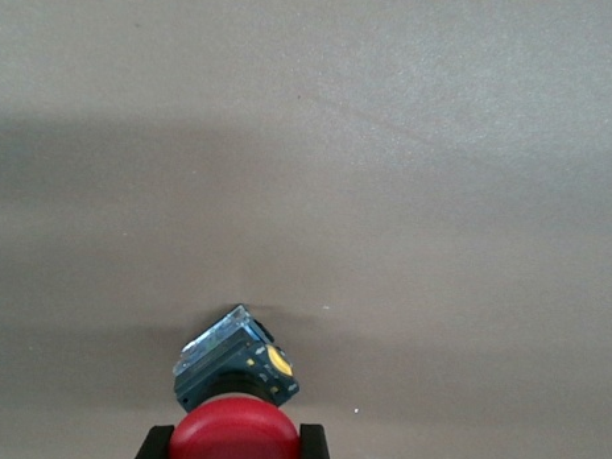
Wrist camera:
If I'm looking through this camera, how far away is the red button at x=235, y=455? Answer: 136 mm
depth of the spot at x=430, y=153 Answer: 203 mm
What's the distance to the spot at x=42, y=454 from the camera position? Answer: 211 mm
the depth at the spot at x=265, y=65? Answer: 190 mm
